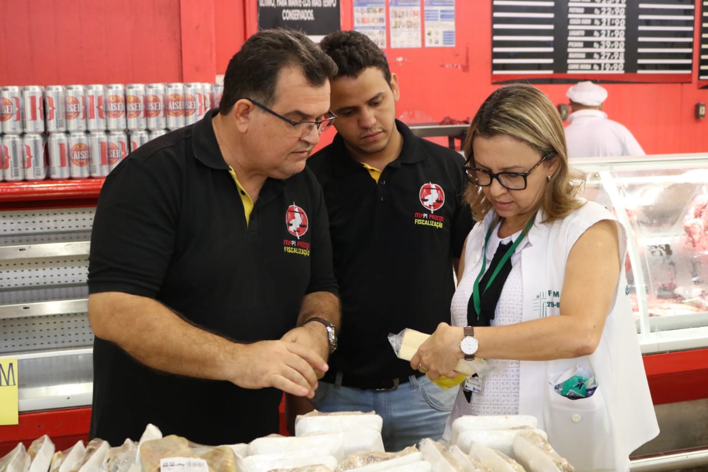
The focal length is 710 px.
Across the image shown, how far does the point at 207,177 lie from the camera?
207cm

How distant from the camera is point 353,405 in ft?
8.39

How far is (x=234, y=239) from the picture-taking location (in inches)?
81.3

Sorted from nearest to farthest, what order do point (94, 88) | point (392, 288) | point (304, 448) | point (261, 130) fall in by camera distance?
point (304, 448), point (261, 130), point (392, 288), point (94, 88)

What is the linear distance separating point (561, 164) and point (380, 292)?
0.79m

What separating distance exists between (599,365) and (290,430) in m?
1.31

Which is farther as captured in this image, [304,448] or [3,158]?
[3,158]

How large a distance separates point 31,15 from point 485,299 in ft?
12.8

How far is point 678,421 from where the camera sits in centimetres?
354

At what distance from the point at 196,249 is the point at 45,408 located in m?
1.57

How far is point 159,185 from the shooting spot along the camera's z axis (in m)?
1.98

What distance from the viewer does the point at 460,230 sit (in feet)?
8.46

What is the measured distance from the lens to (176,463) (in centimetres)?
126

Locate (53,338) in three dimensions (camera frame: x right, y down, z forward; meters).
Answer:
(-1.44, 0.49, 3.40)

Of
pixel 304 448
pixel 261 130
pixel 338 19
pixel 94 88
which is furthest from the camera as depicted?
pixel 338 19

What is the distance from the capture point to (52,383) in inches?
127

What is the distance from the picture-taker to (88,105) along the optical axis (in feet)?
11.6

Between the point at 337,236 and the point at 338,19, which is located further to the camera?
the point at 338,19

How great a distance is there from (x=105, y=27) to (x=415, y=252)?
10.6 feet

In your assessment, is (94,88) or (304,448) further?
(94,88)

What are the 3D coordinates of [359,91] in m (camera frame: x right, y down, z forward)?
(0.02, -0.49, 2.37)

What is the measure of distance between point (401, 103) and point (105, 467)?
202 inches

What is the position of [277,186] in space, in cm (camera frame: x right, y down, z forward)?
(-24, -15, 222)
